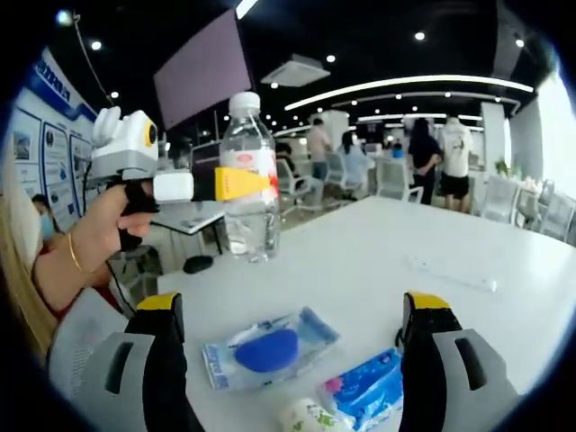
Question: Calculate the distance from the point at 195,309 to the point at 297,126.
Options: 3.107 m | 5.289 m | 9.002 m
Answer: 5.289 m

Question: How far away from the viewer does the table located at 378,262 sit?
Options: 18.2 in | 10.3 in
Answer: 18.2 in

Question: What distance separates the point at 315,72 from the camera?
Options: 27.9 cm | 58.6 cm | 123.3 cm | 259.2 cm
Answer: 259.2 cm

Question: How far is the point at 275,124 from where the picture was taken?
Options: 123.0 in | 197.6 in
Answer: 197.6 in

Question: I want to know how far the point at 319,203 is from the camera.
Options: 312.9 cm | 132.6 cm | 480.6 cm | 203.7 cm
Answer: 312.9 cm

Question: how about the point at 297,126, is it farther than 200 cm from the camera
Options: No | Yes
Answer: Yes

